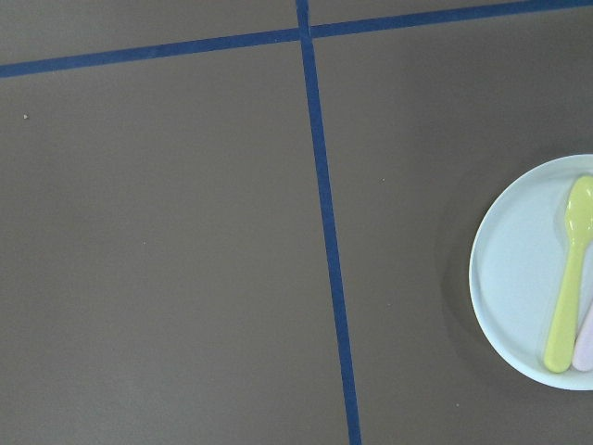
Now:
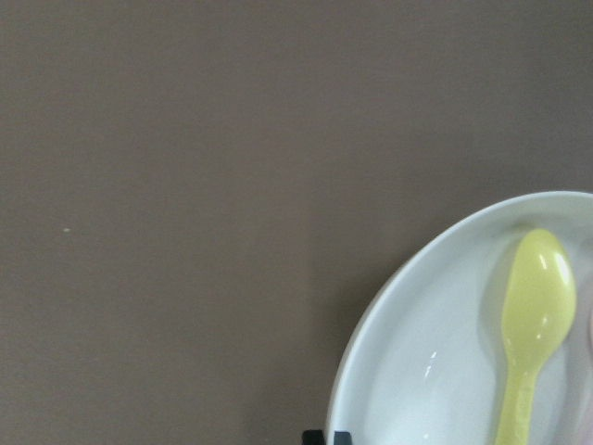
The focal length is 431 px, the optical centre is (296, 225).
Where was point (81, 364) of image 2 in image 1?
[395, 241]
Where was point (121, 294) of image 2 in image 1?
[409, 207]
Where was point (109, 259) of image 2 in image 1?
[402, 191]
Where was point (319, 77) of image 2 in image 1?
[486, 90]
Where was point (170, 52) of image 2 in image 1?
[416, 92]
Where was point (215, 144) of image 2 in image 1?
[442, 130]
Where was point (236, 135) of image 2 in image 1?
[451, 125]
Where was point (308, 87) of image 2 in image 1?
[481, 96]
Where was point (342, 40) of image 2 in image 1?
[494, 70]
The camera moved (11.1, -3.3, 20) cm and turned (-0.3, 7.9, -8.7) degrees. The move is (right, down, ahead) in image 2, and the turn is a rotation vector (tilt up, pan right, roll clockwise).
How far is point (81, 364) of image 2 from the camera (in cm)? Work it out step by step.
Same point in image 1: (395, 241)
Lens distortion: small
Corrected for the turn = (395, 241) rotated by (0.3, -7.9, 8.7) degrees = (331, 248)
Disparity in x = 331 − 81 = 250 px
Pixels from centre = 331 − 296 = 35 px
Depth = (focal length × move right − pixels from centre × move ahead) ÷ disparity = (431 × 11.1 − 35 × 20) ÷ 250 = (4784.1 − 700) ÷ 250 = 4084.1 ÷ 250 = 16.3 cm
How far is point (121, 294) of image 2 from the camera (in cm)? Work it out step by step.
Same point in image 1: (409, 207)
Lens distortion: small
Corrected for the turn = (409, 207) rotated by (0.3, -7.9, 8.7) degrees = (349, 218)
Disparity in x = 349 − 121 = 228 px
Pixels from centre = 349 − 296 = 53 px
Depth = (focal length × move right − pixels from centre × move ahead) ÷ disparity = (431 × 11.1 − 53 × 20) ÷ 228 = (4784.1 − 1060) ÷ 228 = 3724.1 ÷ 228 = 16.3 cm
